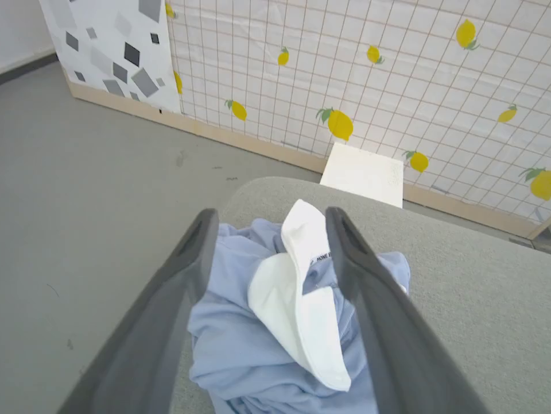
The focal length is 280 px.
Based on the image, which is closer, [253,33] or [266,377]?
[266,377]

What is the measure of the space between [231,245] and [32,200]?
85.5 cm

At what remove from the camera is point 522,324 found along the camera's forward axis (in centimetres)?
30.3

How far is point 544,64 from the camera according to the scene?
60.7 cm

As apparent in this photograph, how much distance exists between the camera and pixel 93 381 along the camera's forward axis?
0.053 m

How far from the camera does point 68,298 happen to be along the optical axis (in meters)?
0.617

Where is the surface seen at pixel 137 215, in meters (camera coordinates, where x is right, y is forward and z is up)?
(-0.403, 0.798, -0.025)

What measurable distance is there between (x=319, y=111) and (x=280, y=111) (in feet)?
0.406

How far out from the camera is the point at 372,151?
890 millimetres

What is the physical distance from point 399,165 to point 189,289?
0.898 meters

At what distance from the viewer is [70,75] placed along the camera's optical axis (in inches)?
42.02

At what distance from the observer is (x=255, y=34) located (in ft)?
2.470

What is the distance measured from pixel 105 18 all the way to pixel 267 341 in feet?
3.603

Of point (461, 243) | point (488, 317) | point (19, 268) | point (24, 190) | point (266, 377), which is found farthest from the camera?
point (24, 190)

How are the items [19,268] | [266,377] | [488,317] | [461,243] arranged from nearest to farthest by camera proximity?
[266,377] < [488,317] < [461,243] < [19,268]

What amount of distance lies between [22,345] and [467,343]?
77.4 centimetres

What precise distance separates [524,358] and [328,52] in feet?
2.383

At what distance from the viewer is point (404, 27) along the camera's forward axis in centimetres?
64.5

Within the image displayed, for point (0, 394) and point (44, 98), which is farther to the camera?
point (44, 98)

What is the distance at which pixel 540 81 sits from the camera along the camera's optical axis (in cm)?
63.3

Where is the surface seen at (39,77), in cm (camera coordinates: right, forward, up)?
(-115.9, 125.6, 63.6)

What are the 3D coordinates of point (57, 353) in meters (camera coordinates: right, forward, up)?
(-0.443, 0.539, -0.300)

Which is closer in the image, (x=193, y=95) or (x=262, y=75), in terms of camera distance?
(x=262, y=75)
